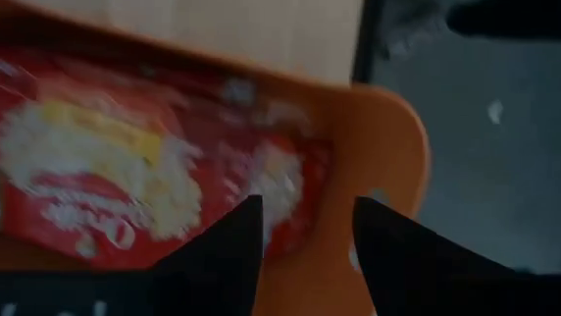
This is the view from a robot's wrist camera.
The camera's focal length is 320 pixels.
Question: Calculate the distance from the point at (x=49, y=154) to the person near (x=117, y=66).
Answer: I can't find the person in this picture.

